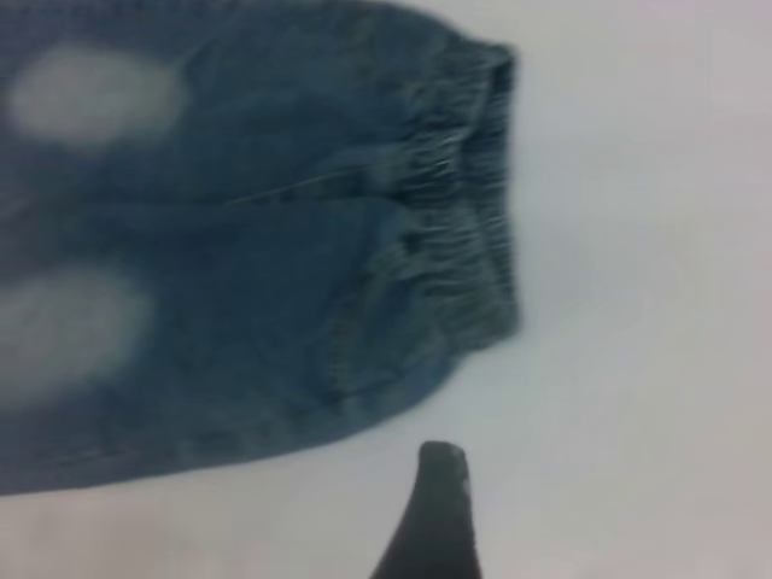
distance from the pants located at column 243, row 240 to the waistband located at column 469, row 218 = 16.5 cm
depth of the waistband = 50.7 cm
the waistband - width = 7.6 cm
